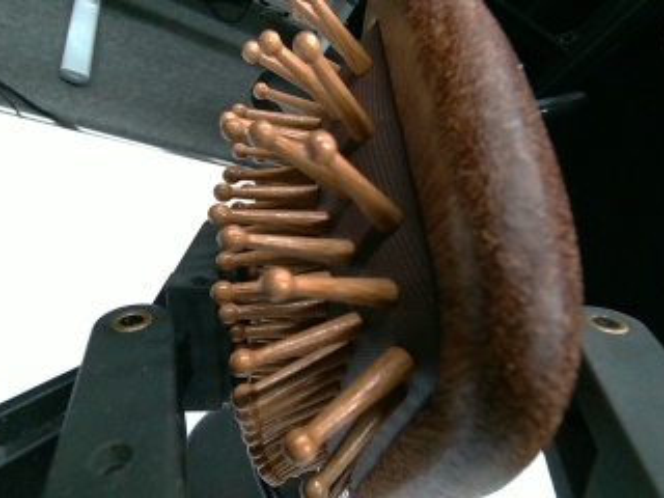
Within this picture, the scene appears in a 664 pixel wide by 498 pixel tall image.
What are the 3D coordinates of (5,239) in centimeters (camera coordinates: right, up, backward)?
(-18.4, 0.5, -24.5)

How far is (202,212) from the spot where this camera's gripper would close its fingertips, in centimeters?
27.8

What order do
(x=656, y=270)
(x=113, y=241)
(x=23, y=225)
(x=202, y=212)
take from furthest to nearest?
(x=656, y=270)
(x=202, y=212)
(x=113, y=241)
(x=23, y=225)

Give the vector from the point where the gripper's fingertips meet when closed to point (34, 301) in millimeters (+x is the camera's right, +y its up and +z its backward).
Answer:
(-167, -27, -124)

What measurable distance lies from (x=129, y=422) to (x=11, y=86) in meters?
1.353

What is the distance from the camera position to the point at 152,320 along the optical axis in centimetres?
7.9

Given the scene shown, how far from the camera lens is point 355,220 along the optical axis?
0.253ft

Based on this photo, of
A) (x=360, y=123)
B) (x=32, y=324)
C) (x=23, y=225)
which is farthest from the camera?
(x=23, y=225)

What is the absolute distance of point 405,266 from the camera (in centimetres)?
6.7

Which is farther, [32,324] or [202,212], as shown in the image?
[202,212]

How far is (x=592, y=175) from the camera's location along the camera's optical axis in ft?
3.885

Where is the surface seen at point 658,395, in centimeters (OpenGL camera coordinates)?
(4.6, -2.1, -6.5)

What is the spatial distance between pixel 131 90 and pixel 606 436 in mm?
1477

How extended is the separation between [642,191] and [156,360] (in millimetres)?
1295

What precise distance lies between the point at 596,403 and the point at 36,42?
153.3 cm

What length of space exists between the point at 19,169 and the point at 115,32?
1355 millimetres

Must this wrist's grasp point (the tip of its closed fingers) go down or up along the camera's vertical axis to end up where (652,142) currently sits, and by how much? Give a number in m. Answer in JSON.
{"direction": "up", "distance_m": 0.256}

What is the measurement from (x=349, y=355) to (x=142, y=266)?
9.51 inches

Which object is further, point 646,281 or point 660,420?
point 646,281

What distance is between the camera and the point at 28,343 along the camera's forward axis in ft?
0.735

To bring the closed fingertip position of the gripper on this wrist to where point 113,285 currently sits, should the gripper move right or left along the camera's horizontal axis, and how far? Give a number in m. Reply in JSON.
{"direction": "left", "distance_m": 0.138}

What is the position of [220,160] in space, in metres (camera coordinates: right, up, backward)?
(-0.337, 0.267, -1.354)

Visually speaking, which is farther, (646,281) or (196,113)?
(196,113)

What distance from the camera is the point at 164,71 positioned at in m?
1.428

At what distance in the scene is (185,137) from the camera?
132.3cm

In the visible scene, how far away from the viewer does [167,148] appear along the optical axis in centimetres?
126.2

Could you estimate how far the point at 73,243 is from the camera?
267 mm
